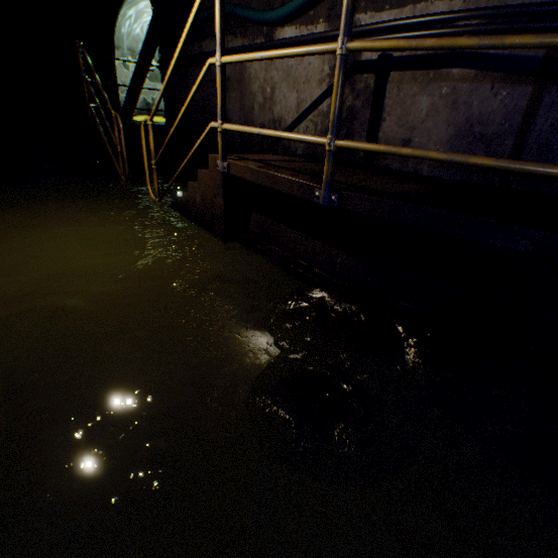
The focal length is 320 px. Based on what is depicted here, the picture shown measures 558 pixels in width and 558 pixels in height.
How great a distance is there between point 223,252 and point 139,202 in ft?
7.84

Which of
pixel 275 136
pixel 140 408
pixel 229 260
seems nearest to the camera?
pixel 140 408

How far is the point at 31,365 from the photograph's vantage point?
188 centimetres

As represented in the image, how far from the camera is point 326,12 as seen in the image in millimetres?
3197

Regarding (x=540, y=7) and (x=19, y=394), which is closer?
(x=19, y=394)

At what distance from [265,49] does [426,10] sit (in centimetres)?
219

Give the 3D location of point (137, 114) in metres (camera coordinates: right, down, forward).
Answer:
(-6.22, -7.29, 14.46)

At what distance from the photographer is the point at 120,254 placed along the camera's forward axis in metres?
3.28

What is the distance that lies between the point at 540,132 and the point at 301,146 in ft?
7.98

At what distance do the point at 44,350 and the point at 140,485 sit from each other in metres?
1.14

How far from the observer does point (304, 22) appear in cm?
345

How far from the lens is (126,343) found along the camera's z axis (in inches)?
82.1

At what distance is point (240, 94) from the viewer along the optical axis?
468 cm

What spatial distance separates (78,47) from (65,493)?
23.1 feet

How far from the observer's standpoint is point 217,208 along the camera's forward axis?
308 cm

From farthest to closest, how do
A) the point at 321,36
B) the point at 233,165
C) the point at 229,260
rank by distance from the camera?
the point at 321,36, the point at 229,260, the point at 233,165

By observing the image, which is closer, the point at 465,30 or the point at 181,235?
the point at 465,30

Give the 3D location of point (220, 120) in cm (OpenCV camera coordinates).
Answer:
(-47, -129, 263)

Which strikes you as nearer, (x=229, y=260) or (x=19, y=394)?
(x=19, y=394)

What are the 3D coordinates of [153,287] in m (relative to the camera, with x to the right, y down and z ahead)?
(-1.03, 0.06, 2.74)

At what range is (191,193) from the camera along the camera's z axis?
3.47m

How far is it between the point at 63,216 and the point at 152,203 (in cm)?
107

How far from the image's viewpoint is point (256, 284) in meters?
2.71
